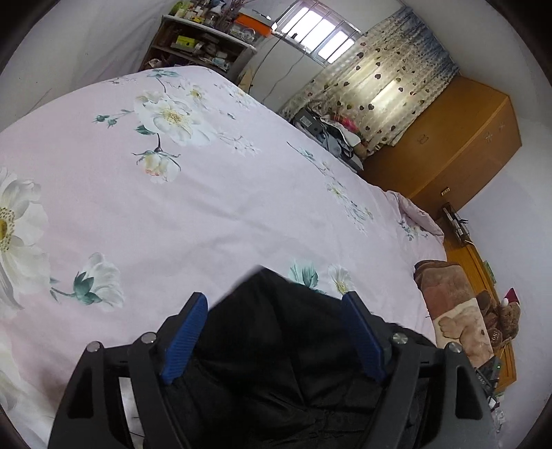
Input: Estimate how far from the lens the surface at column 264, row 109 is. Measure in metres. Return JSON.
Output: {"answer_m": 0.862}
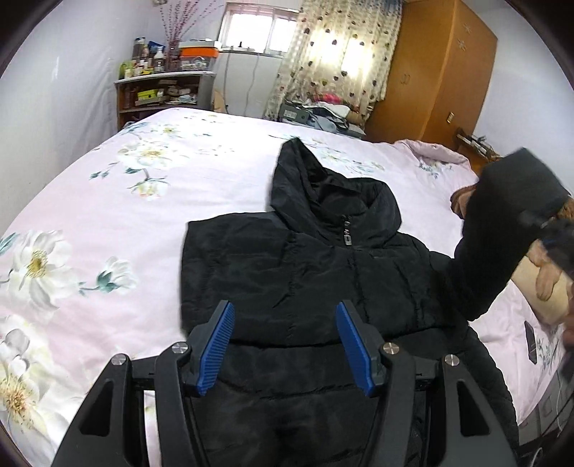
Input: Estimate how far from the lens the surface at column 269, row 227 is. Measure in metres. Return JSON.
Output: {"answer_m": 0.280}
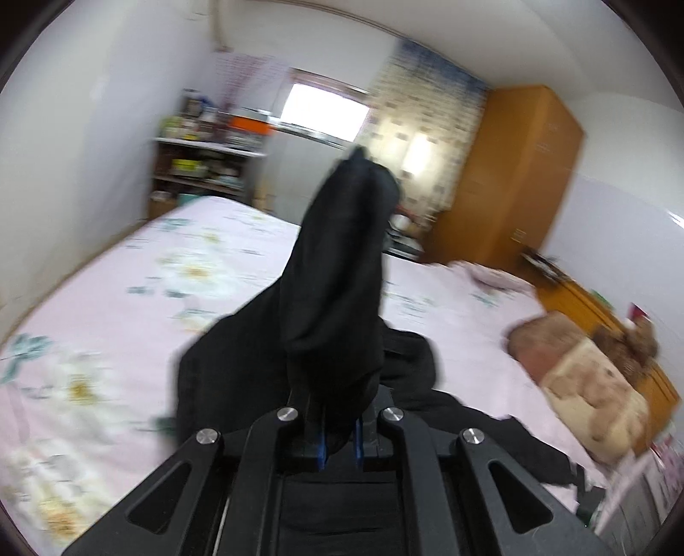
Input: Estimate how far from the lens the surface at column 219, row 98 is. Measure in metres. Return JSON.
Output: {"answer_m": 1.295}
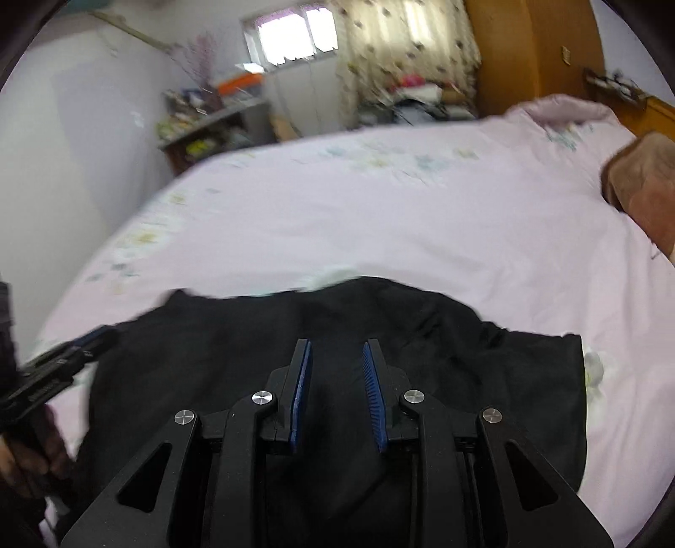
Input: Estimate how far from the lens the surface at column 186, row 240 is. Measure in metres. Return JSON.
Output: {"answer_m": 0.461}
